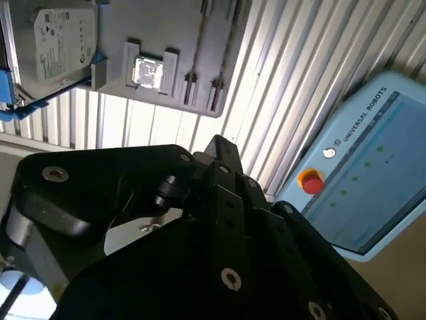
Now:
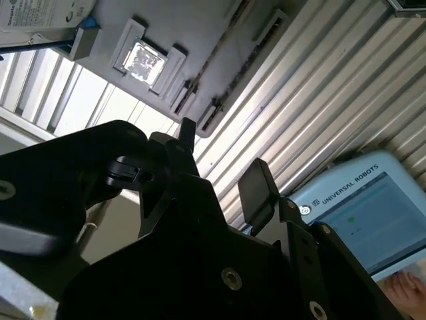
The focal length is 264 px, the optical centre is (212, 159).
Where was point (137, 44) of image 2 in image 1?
[137, 60]
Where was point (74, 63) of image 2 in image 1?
[97, 92]
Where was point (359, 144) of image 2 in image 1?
[363, 73]
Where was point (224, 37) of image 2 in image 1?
[203, 27]
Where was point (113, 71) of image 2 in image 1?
[127, 88]
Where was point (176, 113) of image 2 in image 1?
[185, 104]
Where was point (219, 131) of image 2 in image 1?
[229, 107]
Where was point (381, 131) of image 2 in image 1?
[381, 53]
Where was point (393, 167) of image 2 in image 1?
[403, 84]
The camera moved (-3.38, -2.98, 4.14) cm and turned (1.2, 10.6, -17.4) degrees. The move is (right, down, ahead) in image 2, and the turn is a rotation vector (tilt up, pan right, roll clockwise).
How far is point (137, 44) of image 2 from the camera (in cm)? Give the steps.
Same point in image 1: (137, 60)
Lens distortion: small
Without the rotation = (137, 60) rotated by (-1.2, -10.6, 17.4) degrees = (118, 34)
Disparity in x = 118 - 137 = -19 px
Pixels from centre = 118 - 212 = -94 px
Depth = (focal length * move right - pixels from centre * move ahead) / disparity = (264 * (-3.38) - (-94) * 4.14) / (-19) = (-892.32 - (-389.16)) / (-19) = -503.16 / (-19) = 26.5 cm
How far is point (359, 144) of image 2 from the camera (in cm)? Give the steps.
Same point in image 1: (363, 73)
Lens distortion: small
Without the rotation = (363, 73) rotated by (-1.2, -10.6, 17.4) degrees = (320, 124)
Disparity in x = 320 - 359 = -39 px
Pixels from centre = 320 - 212 = 108 px
Depth = (focal length * move right - pixels from centre * move ahead) / disparity = (264 * (-3.38) - 108 * 4.14) / (-39) = (-892.32 - 447.12) / (-39) = -1339.44 / (-39) = 34.3 cm
